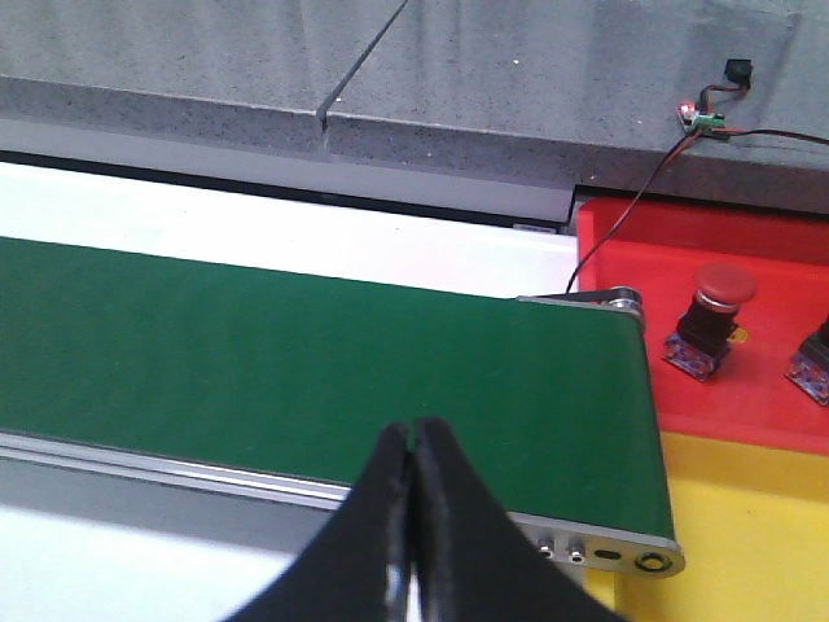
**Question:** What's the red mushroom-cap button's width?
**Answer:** Just about 3.7 centimetres.

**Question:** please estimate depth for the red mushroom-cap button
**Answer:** About 40.6 centimetres.

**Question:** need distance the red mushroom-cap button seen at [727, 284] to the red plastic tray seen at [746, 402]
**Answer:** That's roughly 8.6 centimetres.

